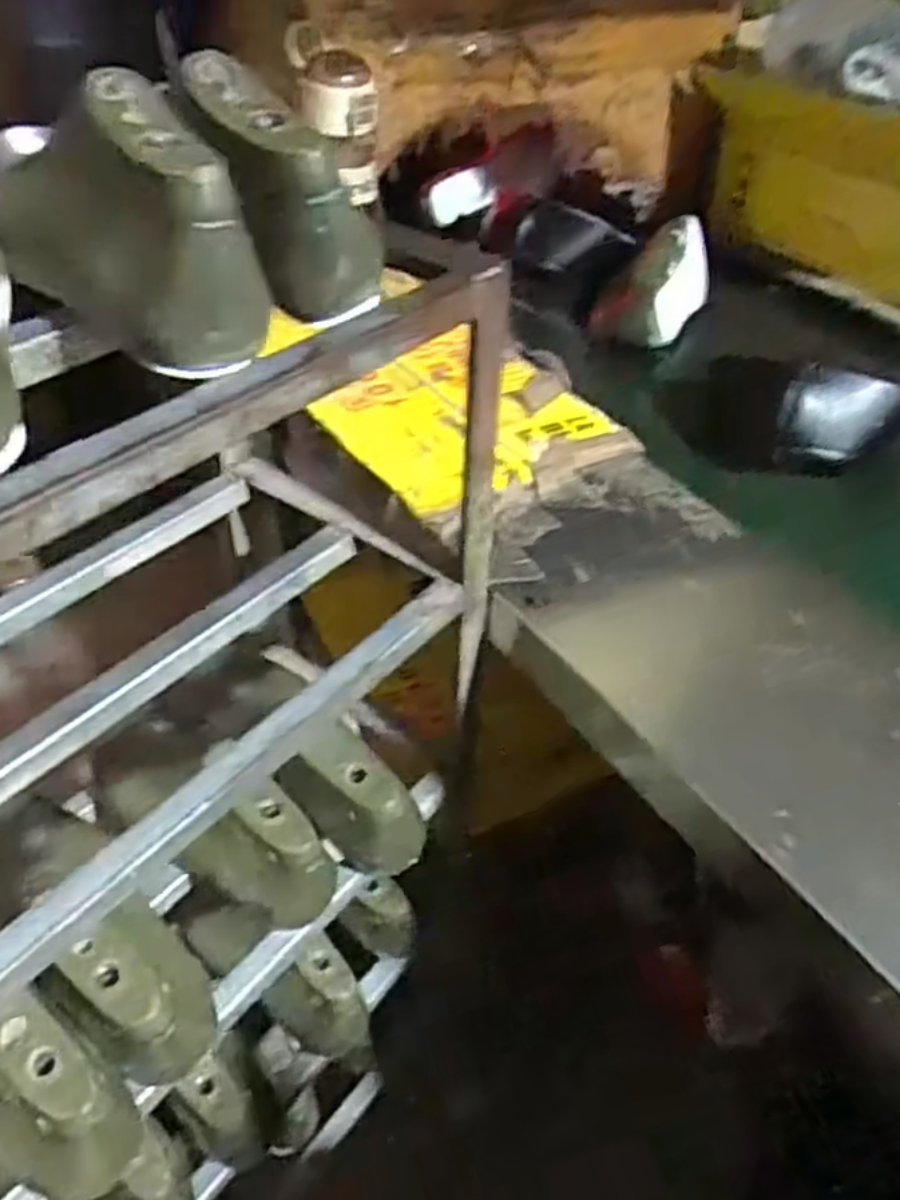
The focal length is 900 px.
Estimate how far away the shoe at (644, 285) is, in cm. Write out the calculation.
Edges: (700, 221), (593, 337)
Actual span across the line of sight ≈ 17.8 cm
Span in the image = √((700 − 593)² + (337 − 221)²) = 158 px
Distance = focal length × actual span ÷ span in the image = 900 × 17.8 ÷ 158 = 101.4 cm
